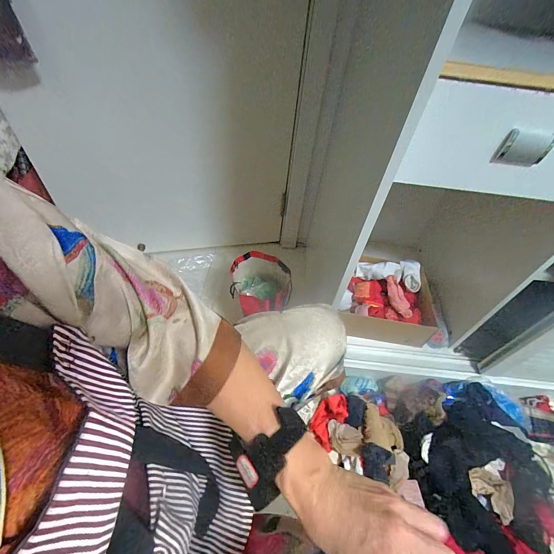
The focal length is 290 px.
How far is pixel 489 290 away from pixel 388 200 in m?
0.52

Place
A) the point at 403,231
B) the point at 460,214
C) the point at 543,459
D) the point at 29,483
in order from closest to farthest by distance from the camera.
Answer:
the point at 29,483, the point at 543,459, the point at 460,214, the point at 403,231

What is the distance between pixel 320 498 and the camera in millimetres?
255

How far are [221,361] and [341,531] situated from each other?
17.3 cm

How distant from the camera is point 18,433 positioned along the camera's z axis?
17.3 cm

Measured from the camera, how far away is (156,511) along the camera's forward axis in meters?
0.29

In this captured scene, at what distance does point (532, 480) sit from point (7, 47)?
5.115 ft

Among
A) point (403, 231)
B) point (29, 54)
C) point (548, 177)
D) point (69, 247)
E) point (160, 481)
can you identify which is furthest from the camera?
point (403, 231)

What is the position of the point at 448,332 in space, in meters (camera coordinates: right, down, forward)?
(0.550, 0.178, 0.946)

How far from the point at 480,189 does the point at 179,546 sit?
2.174ft

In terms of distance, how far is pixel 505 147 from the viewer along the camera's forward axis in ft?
1.55

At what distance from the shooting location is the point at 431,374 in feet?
2.85

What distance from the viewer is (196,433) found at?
37.2 centimetres

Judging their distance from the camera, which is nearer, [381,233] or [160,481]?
[160,481]

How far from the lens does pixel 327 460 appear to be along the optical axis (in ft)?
0.91

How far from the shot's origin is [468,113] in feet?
1.45

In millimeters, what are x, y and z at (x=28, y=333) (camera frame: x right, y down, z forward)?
(-159, 36, 187)

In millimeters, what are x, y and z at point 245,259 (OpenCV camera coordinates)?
(-100, -55, 923)

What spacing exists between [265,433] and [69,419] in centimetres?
15.9

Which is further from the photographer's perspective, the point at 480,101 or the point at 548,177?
the point at 548,177

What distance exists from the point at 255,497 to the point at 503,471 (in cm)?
75.3

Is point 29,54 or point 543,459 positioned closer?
point 29,54

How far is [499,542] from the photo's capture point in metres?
0.65
